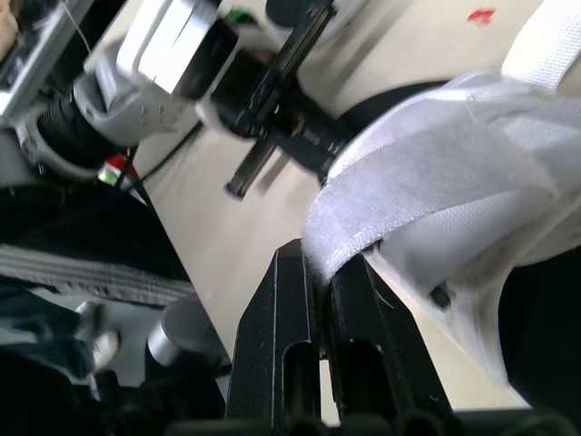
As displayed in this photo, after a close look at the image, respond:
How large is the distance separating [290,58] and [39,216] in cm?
23.1

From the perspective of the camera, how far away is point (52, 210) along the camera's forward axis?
280 mm

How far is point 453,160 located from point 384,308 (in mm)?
34

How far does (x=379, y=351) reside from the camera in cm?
6.0

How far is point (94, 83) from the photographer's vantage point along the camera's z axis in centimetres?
23.0

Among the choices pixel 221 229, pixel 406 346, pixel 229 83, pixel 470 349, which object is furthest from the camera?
pixel 221 229

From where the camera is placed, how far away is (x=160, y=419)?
32.5 centimetres

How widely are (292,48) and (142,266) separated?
0.739m

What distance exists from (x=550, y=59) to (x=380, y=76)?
9.0cm

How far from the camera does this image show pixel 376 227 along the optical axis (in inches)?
2.68

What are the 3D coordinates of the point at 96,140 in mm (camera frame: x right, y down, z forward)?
(-137, -55, 247)

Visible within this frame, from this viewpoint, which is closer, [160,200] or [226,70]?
[226,70]

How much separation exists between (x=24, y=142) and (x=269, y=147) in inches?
6.89

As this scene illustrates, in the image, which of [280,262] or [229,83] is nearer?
[280,262]

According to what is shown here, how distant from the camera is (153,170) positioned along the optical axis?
1.117ft

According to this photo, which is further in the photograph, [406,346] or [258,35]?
[258,35]

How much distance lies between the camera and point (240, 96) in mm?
183

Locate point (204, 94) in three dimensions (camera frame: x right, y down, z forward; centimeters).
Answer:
(-4.5, -6.5, 18.3)

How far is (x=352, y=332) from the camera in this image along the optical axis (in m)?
0.062

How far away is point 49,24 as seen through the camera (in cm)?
88.3

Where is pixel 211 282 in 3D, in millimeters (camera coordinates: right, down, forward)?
(-58, 45, 255)

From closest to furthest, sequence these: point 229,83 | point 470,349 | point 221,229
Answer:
1. point 470,349
2. point 229,83
3. point 221,229

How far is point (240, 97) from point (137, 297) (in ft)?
2.437
